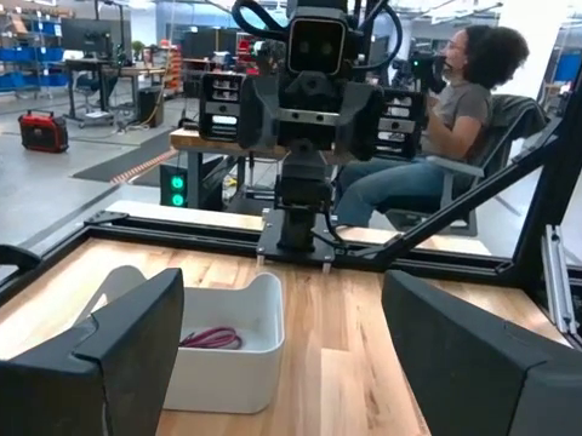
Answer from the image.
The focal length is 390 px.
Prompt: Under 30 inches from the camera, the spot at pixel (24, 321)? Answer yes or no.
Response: yes

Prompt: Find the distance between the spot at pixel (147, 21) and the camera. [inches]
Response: 183.8 inches

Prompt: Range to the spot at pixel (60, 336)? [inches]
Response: 2.5 inches

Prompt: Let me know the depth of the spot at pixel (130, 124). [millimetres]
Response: 5183 millimetres

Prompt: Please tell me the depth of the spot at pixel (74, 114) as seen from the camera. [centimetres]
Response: 478.8 centimetres

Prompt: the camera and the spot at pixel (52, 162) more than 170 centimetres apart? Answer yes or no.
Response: yes

